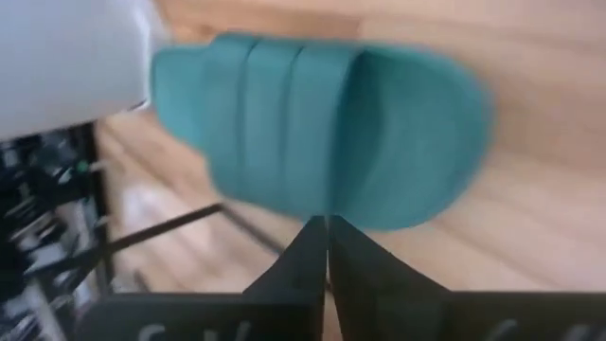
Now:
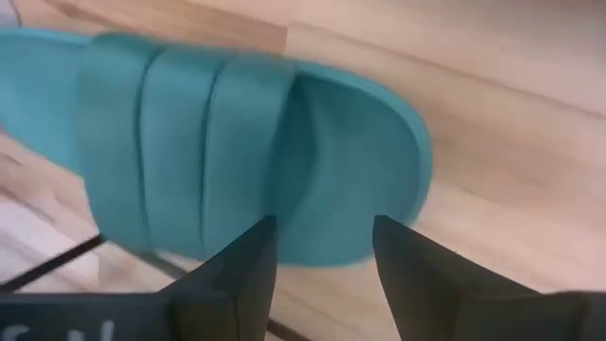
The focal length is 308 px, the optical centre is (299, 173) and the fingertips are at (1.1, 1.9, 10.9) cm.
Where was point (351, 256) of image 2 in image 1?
[407, 221]
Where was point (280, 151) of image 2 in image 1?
[351, 122]
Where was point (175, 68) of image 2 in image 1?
[266, 53]
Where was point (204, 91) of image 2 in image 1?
[286, 68]
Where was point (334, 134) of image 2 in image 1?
[398, 105]
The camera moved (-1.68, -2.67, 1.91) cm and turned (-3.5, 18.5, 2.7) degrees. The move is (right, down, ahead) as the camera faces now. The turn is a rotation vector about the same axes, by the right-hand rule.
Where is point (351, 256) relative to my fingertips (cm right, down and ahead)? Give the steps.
Match in image 1: (407, 221)
Lens distortion: small
With the camera's turn undone = (407, 221) rotated by (3.5, -18.5, -2.7) degrees = (305, 197)
Shift in y = 197 - 256 = -59 px
Pixels from centre = 197 - 173 = 24 px
Depth = (focal length * move down - pixels from centre * move ahead) / shift = (308 * (-2.67) - 24 * 1.91) / (-59) = (-822.36 - 45.84) / (-59) = -868.2 / (-59) = 14.7 cm
Right of the camera = (x - centre x) * depth / focal length = (351 - 299) * 14.7 / 308 = 2.5 cm
Down from the camera = (y - centre y) * depth / focal length = (256 - 173) * 14.7 / 308 = 4.0 cm
From the fingertips = (right, down, depth) - fingertips = (2.5, 4.0, 14.7) - (1.1, 1.9, 10.9) = (1.4, 2.1, 3.8) cm
If I closed now, would that point be between the fingertips? no
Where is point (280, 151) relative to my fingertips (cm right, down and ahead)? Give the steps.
Match in image 1: (351, 122)
Lens distortion: small
With the camera's turn undone = (351, 122) rotated by (3.5, -18.5, -2.7) degrees = (248, 102)
Shift in y = 102 - 151 = -49 px
Pixels from centre = 102 - 173 = -71 px
Depth = (focal length * move down - pixels from centre * move ahead) / shift = (308 * (-2.67) - (-71) * 1.91) / (-49) = (-822.36 - (-135.61)) / (-49) = -686.75 / (-49) = 14.0 cm
Right of the camera = (x - centre x) * depth / focal length = (280 - 299) * 14.0 / 308 = -0.9 cm
Down from the camera = (y - centre y) * depth / focal length = (151 - 173) * 14.0 / 308 = -1.0 cm
From the fingertips = (right, down, depth) - fingertips = (-0.9, -1.0, 14.0) - (1.1, 1.9, 10.9) = (-2.0, -2.9, 3.1) cm
If I closed now, would that point be between the fingertips? no
